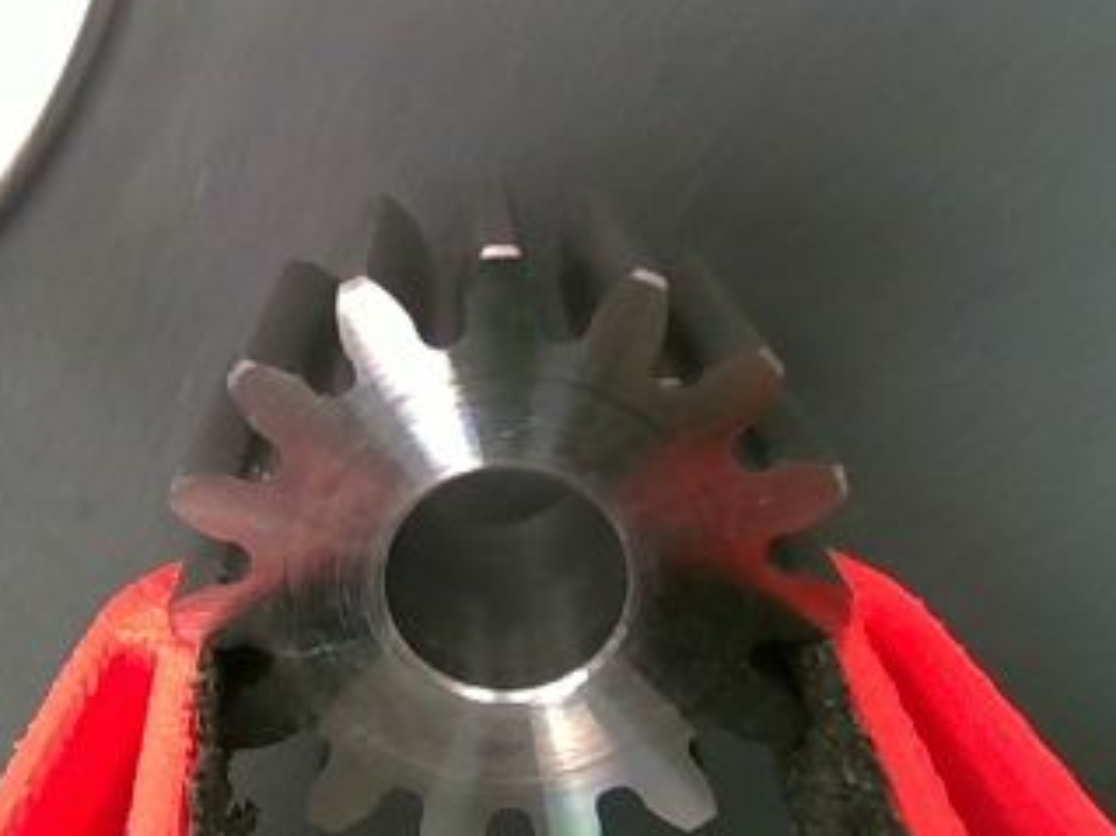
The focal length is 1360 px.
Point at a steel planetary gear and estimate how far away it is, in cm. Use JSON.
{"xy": [526, 561], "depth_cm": 8.9}
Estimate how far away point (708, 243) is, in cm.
11.7
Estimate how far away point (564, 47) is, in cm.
11.5
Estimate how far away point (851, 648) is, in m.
0.08
